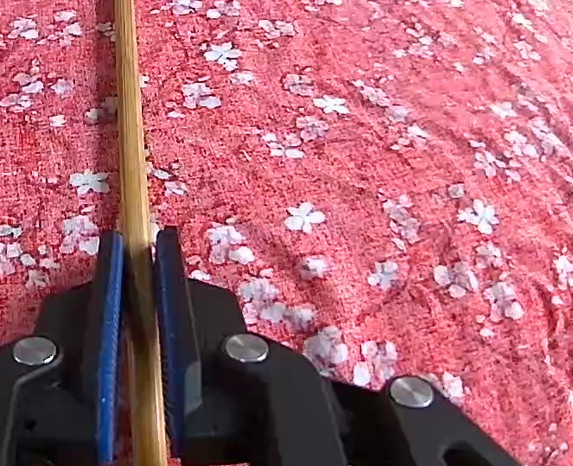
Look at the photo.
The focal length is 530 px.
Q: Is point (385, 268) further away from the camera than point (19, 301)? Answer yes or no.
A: Yes
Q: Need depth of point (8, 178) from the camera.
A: 5.2 inches
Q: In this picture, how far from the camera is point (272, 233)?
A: 5.5 inches
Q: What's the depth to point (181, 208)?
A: 5.5 inches
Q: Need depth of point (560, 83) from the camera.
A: 7.8 inches
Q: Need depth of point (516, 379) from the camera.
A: 5.2 inches
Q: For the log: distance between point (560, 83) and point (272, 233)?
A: 5.7 inches
